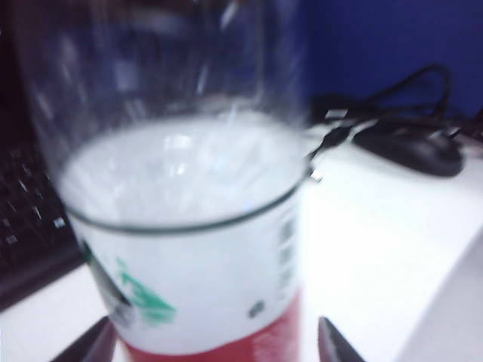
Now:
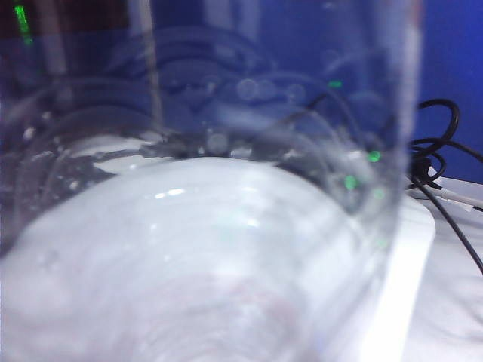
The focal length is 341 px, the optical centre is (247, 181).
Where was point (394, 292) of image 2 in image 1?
[456, 231]
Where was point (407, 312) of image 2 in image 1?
[464, 244]
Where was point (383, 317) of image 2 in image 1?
[441, 244]
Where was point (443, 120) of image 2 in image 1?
out of view
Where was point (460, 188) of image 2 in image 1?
out of view
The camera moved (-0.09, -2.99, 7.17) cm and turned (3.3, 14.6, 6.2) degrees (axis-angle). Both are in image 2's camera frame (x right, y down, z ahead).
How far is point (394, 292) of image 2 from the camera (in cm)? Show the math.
Match in image 1: (456, 231)
Lens distortion: small
With the camera's turn undone = (456, 231) rotated by (-3.3, -14.6, -6.2) degrees = (356, 228)
Shift in y = 228 − 292 = -64 px
Pixels from centre = 228 − 181 = 47 px
Depth = (focal length × move down − pixels from centre × move ahead) ÷ shift = (341 × (-2.99) − 47 × 7.17) ÷ (-64) = (-1019.59 − 336.99) ÷ (-64) = -1356.58 ÷ (-64) = 21.2 cm
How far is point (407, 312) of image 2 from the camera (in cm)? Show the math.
Match in image 1: (464, 244)
Lens distortion: small
With the camera's turn undone = (464, 244) rotated by (-3.3, -14.6, -6.2) degrees = (364, 239)
Shift in y = 239 − 312 = -73 px
Pixels from centre = 239 − 181 = 58 px
Depth = (focal length × move down − pixels from centre × move ahead) ÷ shift = (341 × (-2.99) − 58 × 7.17) ÷ (-73) = (-1019.59 − 415.86) ÷ (-73) = -1435.45 ÷ (-73) = 19.7 cm
